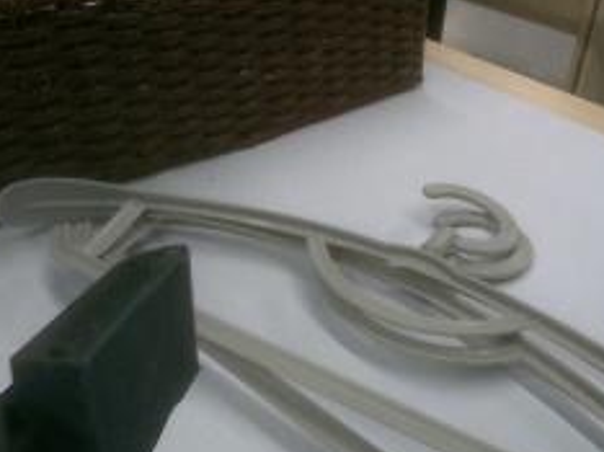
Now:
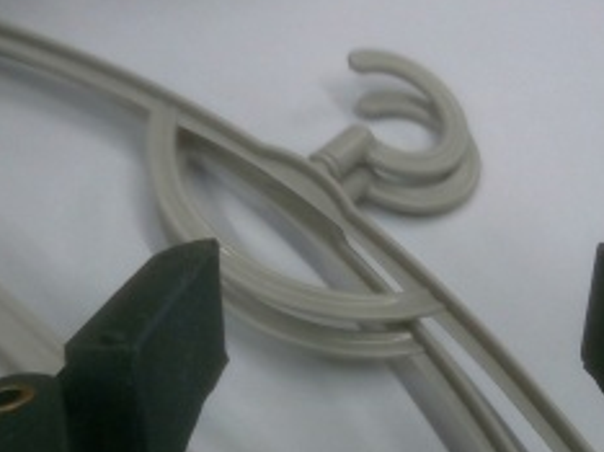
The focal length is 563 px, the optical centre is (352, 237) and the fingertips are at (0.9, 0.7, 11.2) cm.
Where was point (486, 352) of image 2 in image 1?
[576, 344]
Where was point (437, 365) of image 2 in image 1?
[546, 363]
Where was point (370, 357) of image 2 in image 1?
[492, 363]
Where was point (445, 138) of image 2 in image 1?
[502, 231]
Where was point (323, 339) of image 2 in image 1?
[455, 353]
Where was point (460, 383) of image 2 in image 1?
[568, 373]
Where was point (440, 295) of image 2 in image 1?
[532, 314]
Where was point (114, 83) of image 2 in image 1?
[277, 225]
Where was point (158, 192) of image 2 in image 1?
[327, 278]
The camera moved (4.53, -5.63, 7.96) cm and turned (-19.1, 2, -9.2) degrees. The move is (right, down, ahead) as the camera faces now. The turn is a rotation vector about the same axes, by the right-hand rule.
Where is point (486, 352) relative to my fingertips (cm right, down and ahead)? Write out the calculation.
In image 1: (576, 344)
Lens distortion: small
Without the rotation = (576, 344) rotated by (19.1, -2, 9.2) degrees = (546, 187)
Parallax in y = 187 - 352 = -165 px
Pixels from centre = 187 - 237 = -50 px
Depth = (focal length * move down - pixels from centre * move ahead) / parallax = (563 * (-5.63) - (-50) * 7.96) / (-165) = (-3169.69 - (-398)) / (-165) = -2771.69 / (-165) = 16.8 cm
Right of the camera = (x - centre x) * depth / focal length = (486 - 352) * 16.8 / 563 = 4.0 cm
Down from the camera = (y - centre y) * depth / focal length = (352 - 237) * 16.8 / 563 = 3.4 cm
From the fingertips = (right, down, depth) - fingertips = (4.0, 3.4, 16.8) - (0.9, 0.7, 11.2) = (3.1, 2.7, 5.6) cm
Between the fingers? no
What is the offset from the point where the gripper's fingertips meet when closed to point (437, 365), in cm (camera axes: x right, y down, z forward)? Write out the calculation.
In image 1: (546, 363)
Lens distortion: small
Without the rotation = (546, 363) rotated by (19.1, -2, 9.2) degrees = (513, 200)
Parallax in y = 200 - 365 = -165 px
Pixels from centre = 200 - 237 = -37 px
Depth = (focal length * move down - pixels from centre * move ahead) / parallax = (563 * (-5.63) - (-37) * 7.96) / (-165) = (-3169.69 - (-294.52)) / (-165) = -2875.17 / (-165) = 17.4 cm
Right of the camera = (x - centre x) * depth / focal length = (437 - 352) * 17.4 / 563 = 2.6 cm
Down from the camera = (y - centre y) * depth / focal length = (365 - 237) * 17.4 / 563 = 4.0 cm
From the fingertips = (right, down, depth) - fingertips = (2.6, 4.0, 17.4) - (0.9, 0.7, 11.2) = (1.7, 3.3, 6.2) cm
Between the fingers? no
